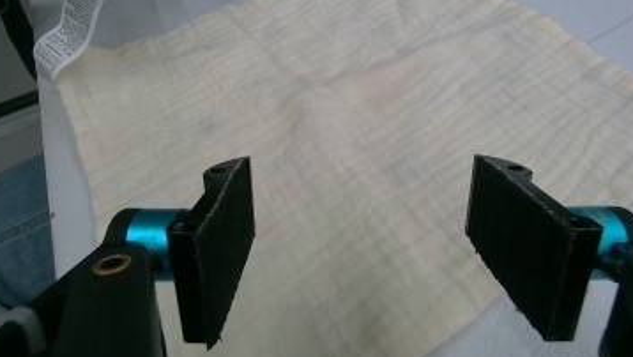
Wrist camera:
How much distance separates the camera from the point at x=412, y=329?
15.4 cm
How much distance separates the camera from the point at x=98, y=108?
26.5 cm
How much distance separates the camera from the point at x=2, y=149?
116.6 cm
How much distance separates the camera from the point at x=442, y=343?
14.9 cm
